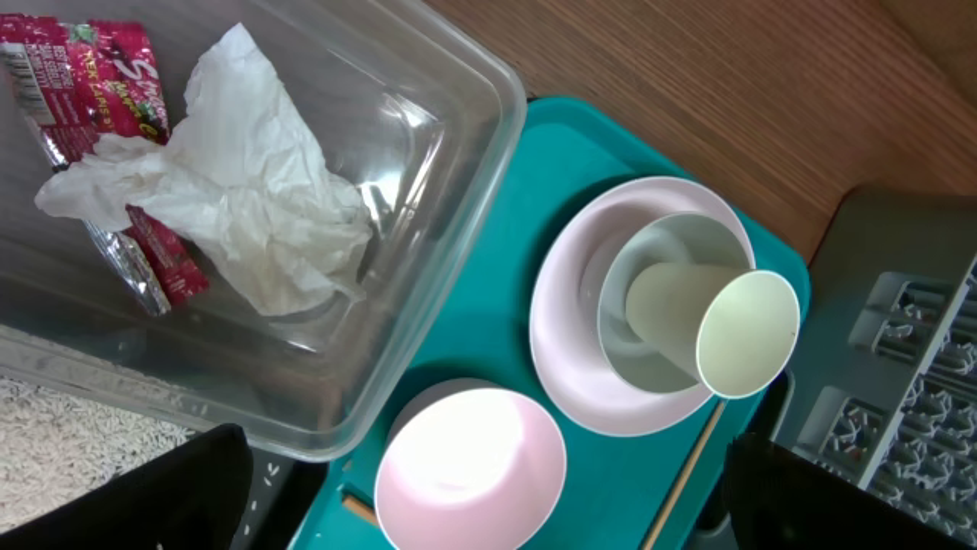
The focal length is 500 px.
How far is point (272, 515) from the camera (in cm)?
30.0
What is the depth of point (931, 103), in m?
0.436
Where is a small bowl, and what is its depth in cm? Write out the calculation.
Pixel: (473, 465)
Opposite edges: (380, 464), (565, 464)
Span in pixels = 565 − 380 = 185 px
Real span ≈ 11.6 cm
Distance = focal length × real span ÷ span in pixels = 500 × 11.6 ÷ 185 = 31.4 cm
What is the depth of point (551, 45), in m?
0.315
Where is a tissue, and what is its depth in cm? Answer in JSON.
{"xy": [235, 184], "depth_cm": 24.0}
